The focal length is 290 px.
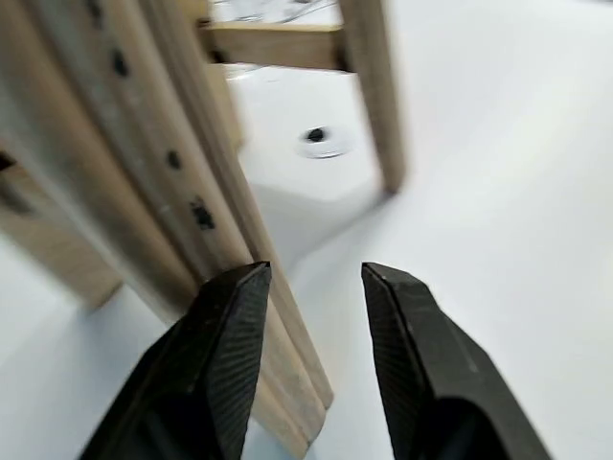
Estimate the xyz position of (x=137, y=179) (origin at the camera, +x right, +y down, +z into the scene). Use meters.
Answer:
(-0.041, -0.017, 0.068)

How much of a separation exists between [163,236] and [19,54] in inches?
1.74

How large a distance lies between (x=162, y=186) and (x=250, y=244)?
0.107 ft

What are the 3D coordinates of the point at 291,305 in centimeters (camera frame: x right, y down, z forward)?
(-0.8, 2.2, 11.7)

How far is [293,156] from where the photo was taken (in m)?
0.293

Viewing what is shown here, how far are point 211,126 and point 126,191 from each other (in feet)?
0.086

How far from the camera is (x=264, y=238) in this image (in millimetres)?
101

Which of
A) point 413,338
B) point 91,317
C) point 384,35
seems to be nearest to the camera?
point 413,338

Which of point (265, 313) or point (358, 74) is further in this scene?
point (358, 74)

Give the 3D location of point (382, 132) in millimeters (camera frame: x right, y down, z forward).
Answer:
(49, -82, 202)

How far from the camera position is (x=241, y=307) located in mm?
70

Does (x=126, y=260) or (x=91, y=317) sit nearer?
(x=126, y=260)

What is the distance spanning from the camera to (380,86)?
0.595 feet

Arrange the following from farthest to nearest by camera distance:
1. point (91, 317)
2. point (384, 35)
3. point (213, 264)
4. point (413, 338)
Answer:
point (91, 317) → point (384, 35) → point (213, 264) → point (413, 338)

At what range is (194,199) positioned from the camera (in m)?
0.074

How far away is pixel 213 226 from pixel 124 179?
2.2cm

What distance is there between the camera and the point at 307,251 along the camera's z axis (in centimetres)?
21.6

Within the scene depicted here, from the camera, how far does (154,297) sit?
0.259 feet

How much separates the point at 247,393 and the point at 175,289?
0.033 metres

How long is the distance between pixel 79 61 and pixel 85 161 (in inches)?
0.80

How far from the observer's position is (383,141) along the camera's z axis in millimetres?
207

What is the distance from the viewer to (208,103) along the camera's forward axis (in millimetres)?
74

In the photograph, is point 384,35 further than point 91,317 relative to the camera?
No
